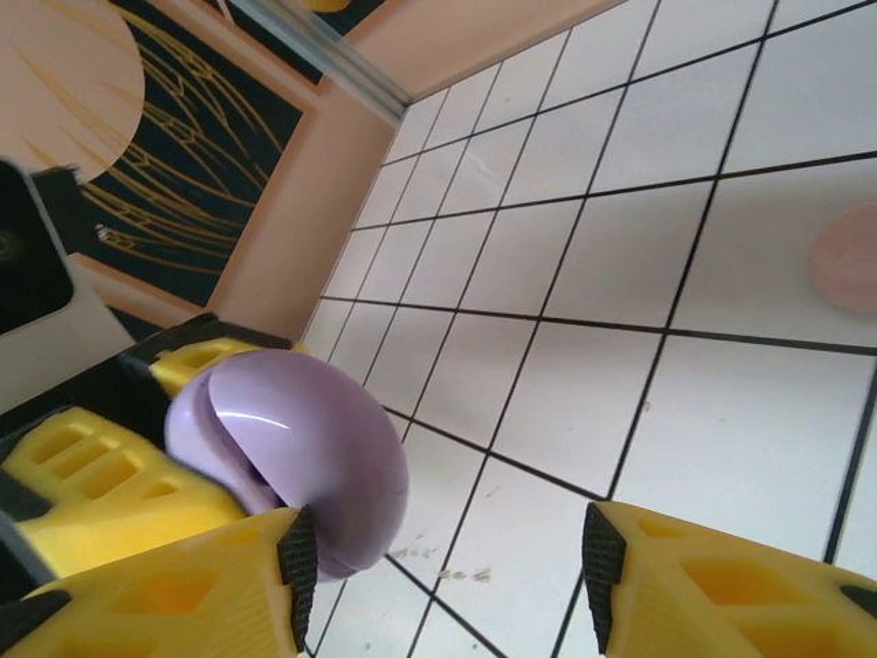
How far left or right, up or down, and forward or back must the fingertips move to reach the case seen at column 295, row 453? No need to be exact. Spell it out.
twenty-seven millimetres left / twelve millimetres up / seven millimetres forward
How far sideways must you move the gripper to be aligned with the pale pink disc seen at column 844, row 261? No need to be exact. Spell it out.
one hundred seventy-one millimetres right
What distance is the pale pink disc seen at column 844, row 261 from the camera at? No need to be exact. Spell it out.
two hundred twenty-nine millimetres
